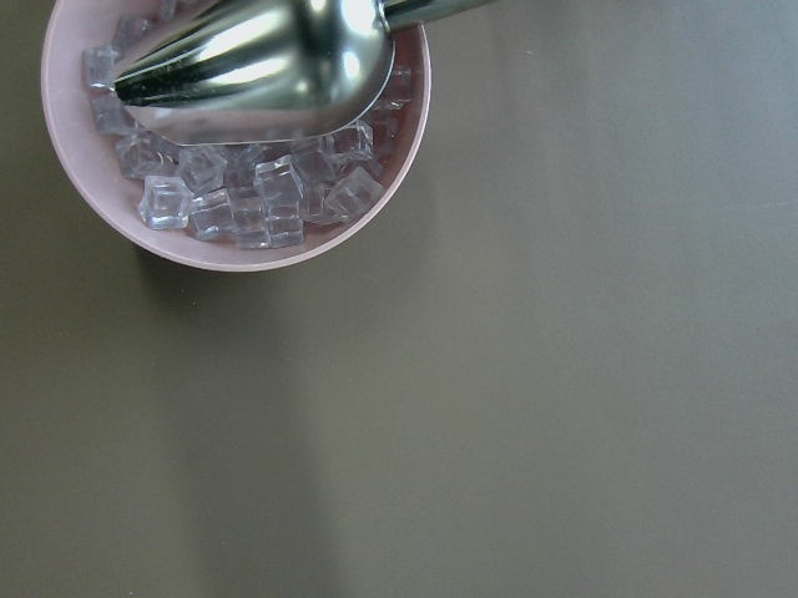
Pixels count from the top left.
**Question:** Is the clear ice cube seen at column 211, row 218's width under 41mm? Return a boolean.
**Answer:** True

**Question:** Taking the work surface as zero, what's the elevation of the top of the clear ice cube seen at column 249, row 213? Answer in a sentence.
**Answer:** Its top is 52mm up.

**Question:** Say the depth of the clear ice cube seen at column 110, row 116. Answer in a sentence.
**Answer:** I'd estimate 326mm.

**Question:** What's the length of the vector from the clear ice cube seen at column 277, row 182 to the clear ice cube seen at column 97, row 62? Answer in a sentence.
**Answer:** That's roughly 115mm.

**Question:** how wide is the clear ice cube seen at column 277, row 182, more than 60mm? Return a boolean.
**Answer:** False

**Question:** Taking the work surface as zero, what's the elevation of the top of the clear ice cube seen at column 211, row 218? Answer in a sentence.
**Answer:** Its top is 57mm up.

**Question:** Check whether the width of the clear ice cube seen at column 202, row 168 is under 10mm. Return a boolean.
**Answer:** False

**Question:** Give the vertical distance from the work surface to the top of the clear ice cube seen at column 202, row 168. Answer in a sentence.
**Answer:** It reaches 63mm.

